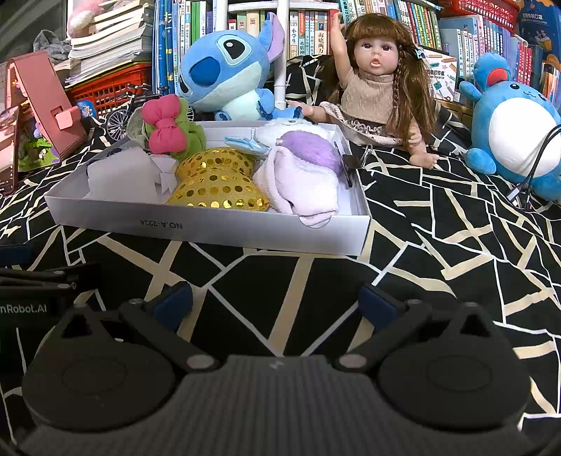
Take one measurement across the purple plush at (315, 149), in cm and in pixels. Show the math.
True size ~ 6.0 cm
Opposite edges: (283, 135), (341, 161)
Apparent size = sqrt((341 - 283)**2 + (161 - 135)**2) = 64 px
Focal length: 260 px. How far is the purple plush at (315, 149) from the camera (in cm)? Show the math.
Depth = focal length * true size / apparent size = 260 * 6.0 / 64 = 24.4 cm
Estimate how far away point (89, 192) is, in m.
0.254
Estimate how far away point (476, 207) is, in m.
0.242
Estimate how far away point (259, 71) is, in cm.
33.0
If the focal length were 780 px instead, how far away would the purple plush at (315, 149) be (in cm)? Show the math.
Depth = focal length * true size / apparent size = 780 * 6.0 / 64 = 73.1 cm
